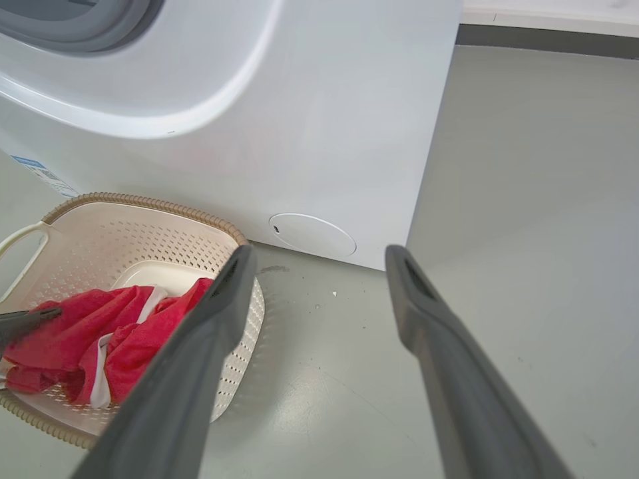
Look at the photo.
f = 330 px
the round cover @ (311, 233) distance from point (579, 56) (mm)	736
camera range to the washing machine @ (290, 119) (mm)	256
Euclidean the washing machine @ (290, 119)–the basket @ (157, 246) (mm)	354
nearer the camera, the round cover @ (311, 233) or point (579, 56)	round cover @ (311, 233)
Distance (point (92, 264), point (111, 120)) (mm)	232
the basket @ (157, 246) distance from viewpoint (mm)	503
